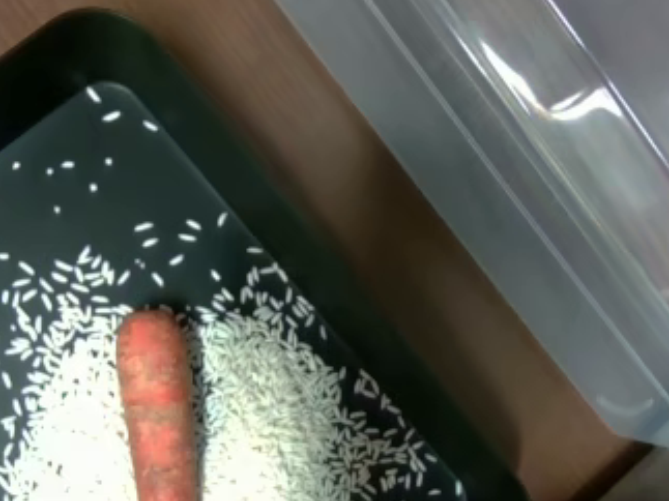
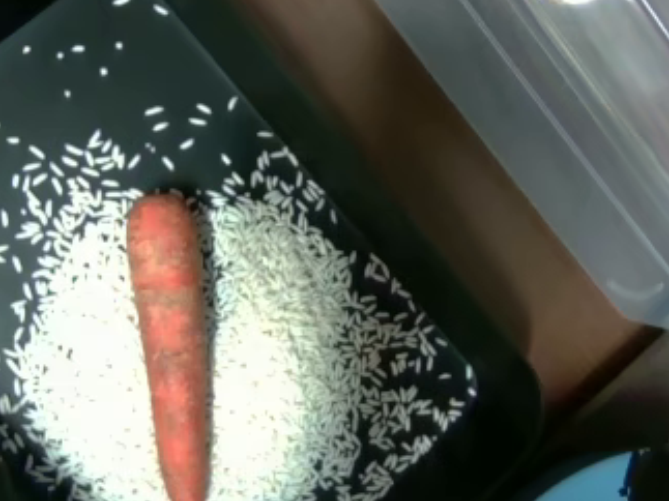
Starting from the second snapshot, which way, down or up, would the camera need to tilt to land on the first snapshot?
up
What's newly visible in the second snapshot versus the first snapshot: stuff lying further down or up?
down
